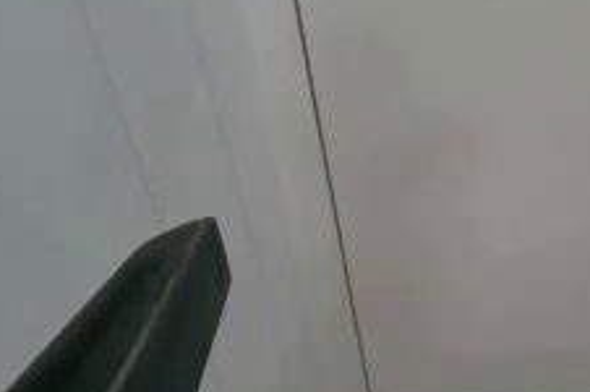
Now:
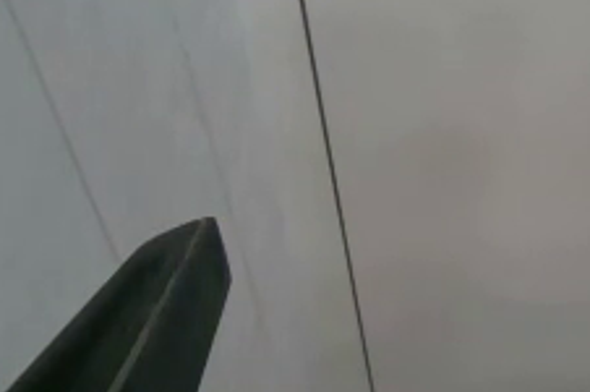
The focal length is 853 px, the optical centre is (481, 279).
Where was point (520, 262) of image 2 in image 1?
[484, 222]
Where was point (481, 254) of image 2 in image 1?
[449, 215]
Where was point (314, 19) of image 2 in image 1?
[302, 12]
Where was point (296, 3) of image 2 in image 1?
out of view
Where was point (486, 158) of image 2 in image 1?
[450, 130]
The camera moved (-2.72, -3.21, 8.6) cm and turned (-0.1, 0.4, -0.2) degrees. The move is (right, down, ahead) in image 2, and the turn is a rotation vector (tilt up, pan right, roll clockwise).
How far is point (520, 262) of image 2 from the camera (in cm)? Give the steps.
In image 1: (484, 222)
Lens distortion: small
With the camera's turn undone = (484, 222) rotated by (0.1, -0.4, 0.2) degrees = (478, 221)
Disparity in x = 478 - 520 = -42 px
Pixels from centre = 478 - 481 = -3 px
Depth = (focal length * move right - pixels from centre * move ahead) / disparity = (853 * (-2.72) - (-3) * 8.6) / (-42) = (-2320.16 - (-25.8)) / (-42) = -2294.36 / (-42) = 54.6 cm
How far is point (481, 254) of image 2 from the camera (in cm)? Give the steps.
In image 1: (449, 215)
Lens distortion: small
With the camera's turn undone = (449, 215) rotated by (0.1, -0.4, 0.2) degrees = (443, 213)
Disparity in y = 213 - 254 = -41 px
Pixels from centre = 213 - 279 = -66 px
Depth = (focal length * move down - pixels from centre * move ahead) / disparity = (853 * (-3.21) - (-66) * 8.6) / (-41) = (-2738.13 - (-567.6)) / (-41) = -2170.53 / (-41) = 52.9 cm
